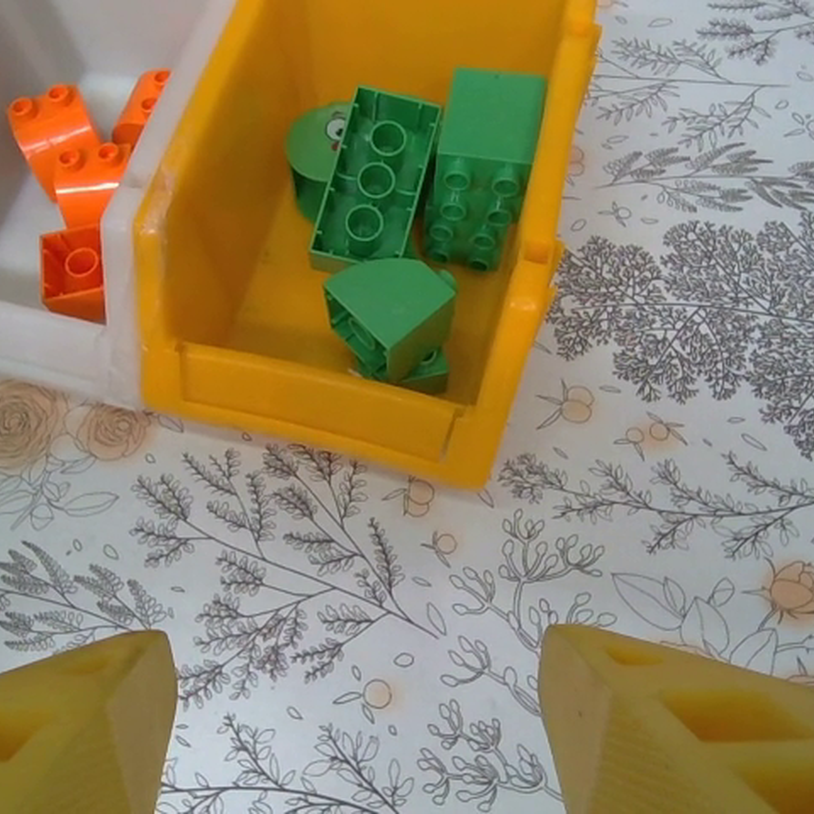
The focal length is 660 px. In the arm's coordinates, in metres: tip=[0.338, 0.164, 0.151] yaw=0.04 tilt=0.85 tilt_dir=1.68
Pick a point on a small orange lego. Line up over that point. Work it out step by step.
Small orange lego: pixel (51, 122)
Spot straight below the gripper: (388, 680)
Offset right in the picture ≈ -0.132 m
Offset up in the picture ≈ 0.217 m
Picture right, in the arm's axes = (cos(yaw), sin(yaw)) = (cos(0.04), sin(0.04)) = (0.999, 0.040)
Picture up, in the arm's axes = (-sin(yaw), cos(yaw)) = (-0.040, 0.999)
Move = offset right · picture right + offset up · picture up = -0.132 · (0.999, 0.040) + 0.217 · (-0.040, 0.999) = (-0.141, 0.212) m
New position = tip + move = (0.338, 0.164) + (-0.141, 0.212) = (0.197, 0.376) m
Distance to move = √((-0.141)² + 0.212²) = 0.255 m
Already lined up (within 0.02 m)? 0.255 ≥ 0.02, so no
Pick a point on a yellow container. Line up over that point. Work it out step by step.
Yellow container: pixel (263, 340)
Spot straight below the gripper: (388, 680)
Offset right in the picture ≈ -0.044 m
Offset up in the picture ≈ 0.126 m
Picture right, in the arm's axes = (cos(yaw), sin(yaw)) = (cos(0.04), sin(0.04)) = (0.999, 0.040)
Picture up, in the arm's axes = (-sin(yaw), cos(yaw)) = (-0.040, 0.999)
Move = offset right · picture right + offset up · picture up = -0.044 · (0.999, 0.040) + 0.126 · (-0.040, 0.999) = (-0.049, 0.124) m
New position = tip + move = (0.338, 0.164) + (-0.049, 0.124) = (0.289, 0.288) m
Distance to move = √((-0.049)² + 0.124²) = 0.133 m
Already lined up (within 0.02 m)? 0.133 ≥ 0.02, so no
